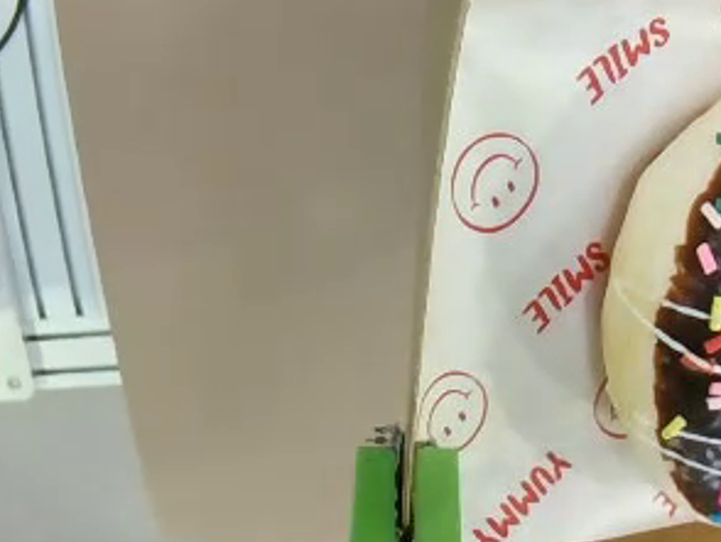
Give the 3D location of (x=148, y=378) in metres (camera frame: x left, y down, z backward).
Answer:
(0.122, 0.062, -0.501)

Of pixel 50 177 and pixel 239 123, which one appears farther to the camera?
pixel 50 177

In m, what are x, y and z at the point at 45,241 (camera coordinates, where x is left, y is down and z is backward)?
(0.229, -0.021, -0.621)

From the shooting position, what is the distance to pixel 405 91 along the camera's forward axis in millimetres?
447

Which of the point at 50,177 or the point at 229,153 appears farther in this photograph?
the point at 50,177

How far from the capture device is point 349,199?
1.531 ft

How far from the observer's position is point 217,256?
475mm

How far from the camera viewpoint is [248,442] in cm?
51.9

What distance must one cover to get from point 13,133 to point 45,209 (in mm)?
60

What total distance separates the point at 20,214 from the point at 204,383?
218 millimetres

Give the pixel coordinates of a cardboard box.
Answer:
(491,378)

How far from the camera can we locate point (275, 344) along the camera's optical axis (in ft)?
1.63

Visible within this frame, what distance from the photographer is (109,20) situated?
0.43 meters

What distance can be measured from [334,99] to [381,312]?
121 millimetres

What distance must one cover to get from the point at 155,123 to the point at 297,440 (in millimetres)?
202

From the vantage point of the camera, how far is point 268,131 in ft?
1.48

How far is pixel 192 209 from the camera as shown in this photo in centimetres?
46.5

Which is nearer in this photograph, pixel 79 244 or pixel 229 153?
pixel 229 153
